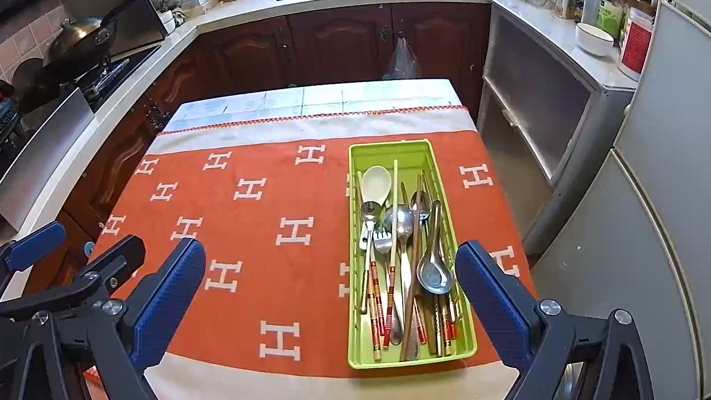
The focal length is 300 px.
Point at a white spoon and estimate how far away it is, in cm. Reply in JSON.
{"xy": [375, 183], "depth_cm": 42.4}
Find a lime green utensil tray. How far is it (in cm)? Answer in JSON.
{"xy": [366, 359], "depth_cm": 26.8}
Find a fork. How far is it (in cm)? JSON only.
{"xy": [382, 240], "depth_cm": 36.1}
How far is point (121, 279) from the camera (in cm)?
11.9
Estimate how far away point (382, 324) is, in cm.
29.2
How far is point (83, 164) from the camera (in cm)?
48.0
